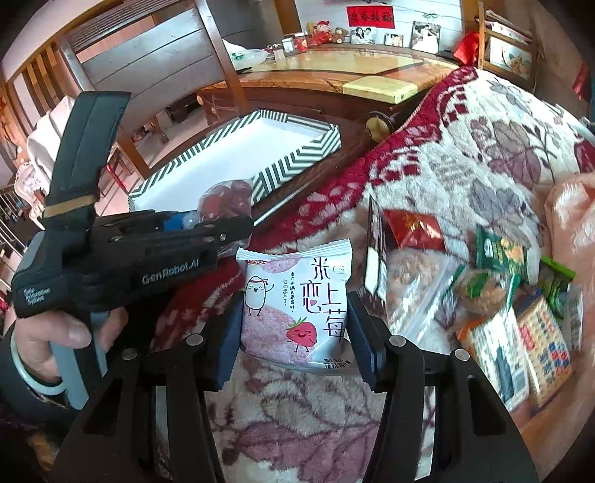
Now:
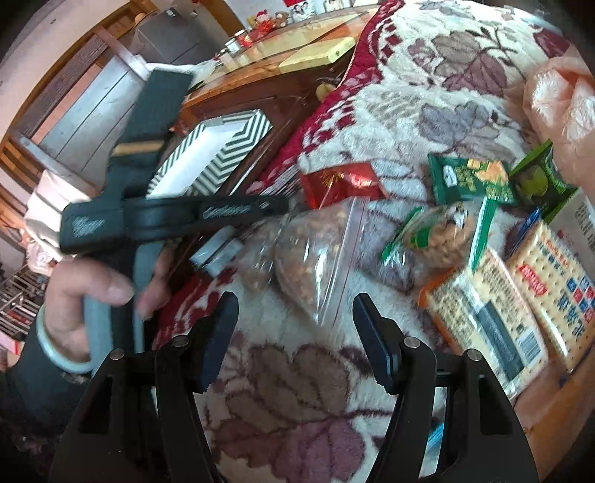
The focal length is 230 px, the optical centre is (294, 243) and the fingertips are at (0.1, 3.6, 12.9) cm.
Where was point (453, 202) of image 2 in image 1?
[490, 269]
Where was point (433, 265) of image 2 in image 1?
[474, 311]
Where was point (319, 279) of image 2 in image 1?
[406, 309]
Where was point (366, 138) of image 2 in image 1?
[429, 192]
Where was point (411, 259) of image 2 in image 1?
[457, 303]
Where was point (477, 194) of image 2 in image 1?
[503, 267]
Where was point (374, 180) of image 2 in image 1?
[440, 235]
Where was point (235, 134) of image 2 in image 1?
[313, 141]
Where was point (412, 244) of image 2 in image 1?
[467, 293]
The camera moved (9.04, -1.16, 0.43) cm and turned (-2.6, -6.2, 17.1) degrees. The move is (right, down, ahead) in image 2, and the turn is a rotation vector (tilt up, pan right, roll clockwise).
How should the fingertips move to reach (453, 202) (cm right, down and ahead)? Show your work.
Match in image 1: (490, 269)
Lens distortion: too large to triangulate
Depth by eye ≈ 14.6 cm
Right of the camera ≈ 12.4 cm
Down from the camera ≈ -3.2 cm
Offset = (right, down, depth) - fingertips = (12.4, -3.2, 14.6) - (0.1, 3.6, 12.9) = (12.3, -6.8, 1.7) cm
Would the fingertips close on that exact spot? no
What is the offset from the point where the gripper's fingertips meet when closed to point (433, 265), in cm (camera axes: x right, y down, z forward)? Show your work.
Match in image 1: (474, 311)
Lens distortion: too large to triangulate
Depth by eye ≈ 11.8 cm
Right of the camera ≈ 8.3 cm
Down from the camera ≈ 1.3 cm
Offset = (right, down, depth) - fingertips = (8.3, 1.3, 11.8) - (0.1, 3.6, 12.9) = (8.2, -2.3, -1.1) cm
Would the fingertips close on that exact spot? no
